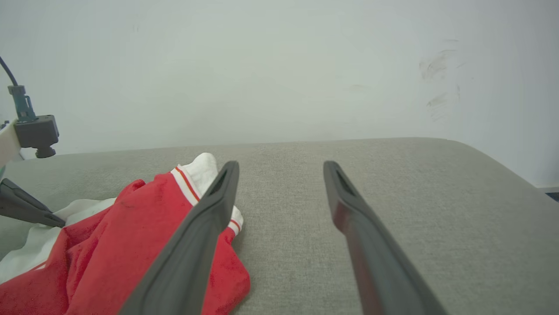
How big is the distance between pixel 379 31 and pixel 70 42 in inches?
31.62

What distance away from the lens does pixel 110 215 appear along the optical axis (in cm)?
18.6

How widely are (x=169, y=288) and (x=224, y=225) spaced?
33 millimetres

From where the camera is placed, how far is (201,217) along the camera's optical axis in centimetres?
7.7

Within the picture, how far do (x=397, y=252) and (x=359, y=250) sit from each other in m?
0.01

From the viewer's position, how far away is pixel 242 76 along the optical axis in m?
0.56

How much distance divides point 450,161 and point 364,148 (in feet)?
0.45

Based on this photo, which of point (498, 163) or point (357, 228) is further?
point (498, 163)

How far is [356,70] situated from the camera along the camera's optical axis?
1.749 feet

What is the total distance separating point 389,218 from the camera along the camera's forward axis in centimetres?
24.0

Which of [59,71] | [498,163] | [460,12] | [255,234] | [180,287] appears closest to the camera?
[180,287]

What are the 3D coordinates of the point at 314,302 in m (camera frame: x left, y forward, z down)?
(-0.030, 0.172, 0.121)

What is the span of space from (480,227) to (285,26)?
0.51 metres

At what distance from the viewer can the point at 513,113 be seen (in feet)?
1.80

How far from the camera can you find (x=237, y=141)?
2.141 ft

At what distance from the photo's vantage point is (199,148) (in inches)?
17.66

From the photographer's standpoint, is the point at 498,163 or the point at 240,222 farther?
the point at 498,163

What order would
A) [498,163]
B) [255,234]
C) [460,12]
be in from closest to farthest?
1. [255,234]
2. [498,163]
3. [460,12]

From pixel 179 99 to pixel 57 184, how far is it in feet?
1.12

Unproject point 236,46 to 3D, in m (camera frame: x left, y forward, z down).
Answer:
(0.103, 0.527, -0.269)

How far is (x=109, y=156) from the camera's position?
1.478ft

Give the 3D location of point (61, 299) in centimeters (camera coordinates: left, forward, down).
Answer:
(16.9, 15.3, 11.3)

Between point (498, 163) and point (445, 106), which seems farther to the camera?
point (445, 106)
